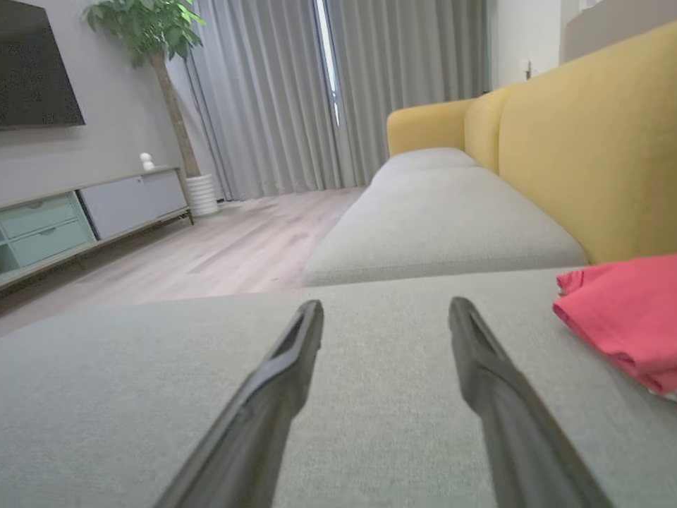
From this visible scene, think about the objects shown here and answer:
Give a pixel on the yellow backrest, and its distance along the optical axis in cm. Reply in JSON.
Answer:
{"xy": [671, 127], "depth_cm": 43.1}

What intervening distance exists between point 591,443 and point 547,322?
13.5 centimetres

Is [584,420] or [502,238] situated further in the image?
[502,238]

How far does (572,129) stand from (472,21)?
10.131ft

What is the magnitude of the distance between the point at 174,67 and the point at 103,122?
1176 millimetres

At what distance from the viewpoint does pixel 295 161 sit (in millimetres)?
3882

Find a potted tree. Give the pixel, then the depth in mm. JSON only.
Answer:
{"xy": [154, 42], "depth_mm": 3043}

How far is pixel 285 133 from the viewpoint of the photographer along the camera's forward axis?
381.5 cm

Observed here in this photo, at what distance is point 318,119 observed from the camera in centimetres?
368.7

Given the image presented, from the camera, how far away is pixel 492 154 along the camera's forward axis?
1.570 m

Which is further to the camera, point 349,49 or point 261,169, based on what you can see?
point 261,169

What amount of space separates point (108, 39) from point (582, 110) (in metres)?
3.484

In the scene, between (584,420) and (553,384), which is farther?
(553,384)

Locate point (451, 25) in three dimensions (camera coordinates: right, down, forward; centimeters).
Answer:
(101.2, -204.8, 312.8)

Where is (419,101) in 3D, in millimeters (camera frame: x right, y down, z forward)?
(791, -1468, 3400)

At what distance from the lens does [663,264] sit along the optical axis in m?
0.254

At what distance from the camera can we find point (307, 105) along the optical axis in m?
3.663

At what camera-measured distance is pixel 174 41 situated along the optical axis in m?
2.984

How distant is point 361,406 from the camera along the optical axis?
24.6 cm
